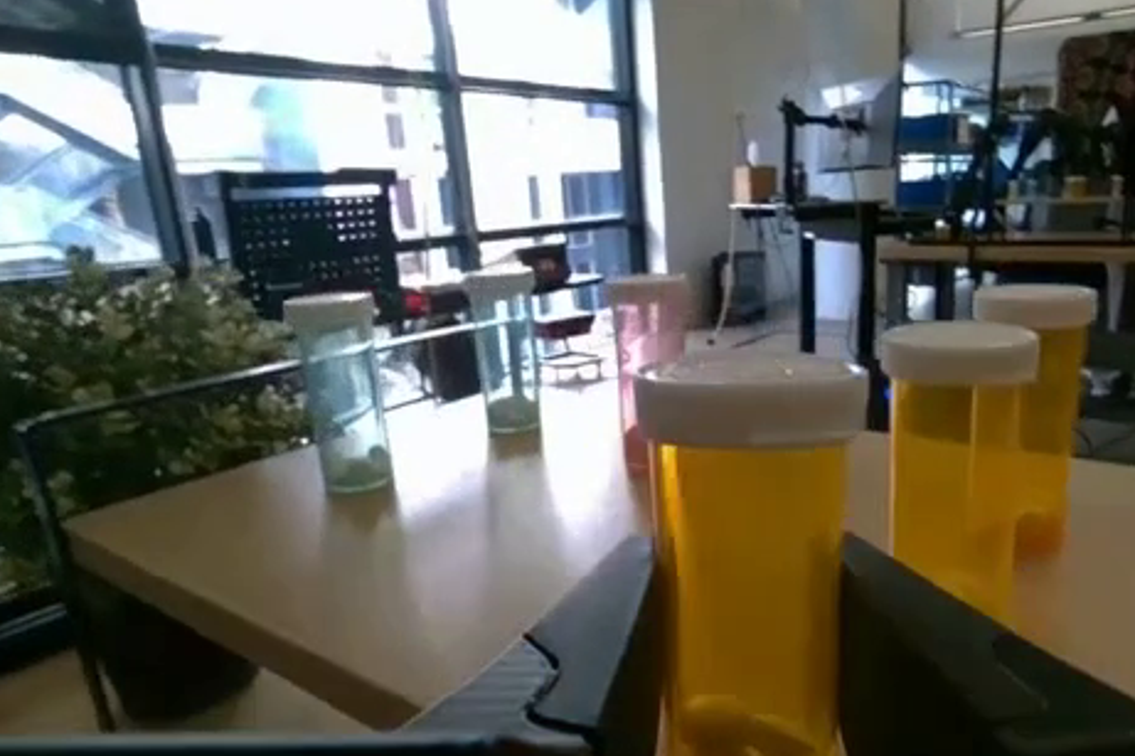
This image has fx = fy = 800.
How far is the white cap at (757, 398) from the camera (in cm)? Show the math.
Real size: about 2.4 cm
Edge pixels: (636, 398), (865, 398)
Apparent size = 865 - 636 = 229 px
Distance = focal length * real size / apparent size = 800 * 2.4 / 229 = 8.4 cm
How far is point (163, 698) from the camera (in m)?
0.388
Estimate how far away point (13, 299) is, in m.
0.337
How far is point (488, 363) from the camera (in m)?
0.311
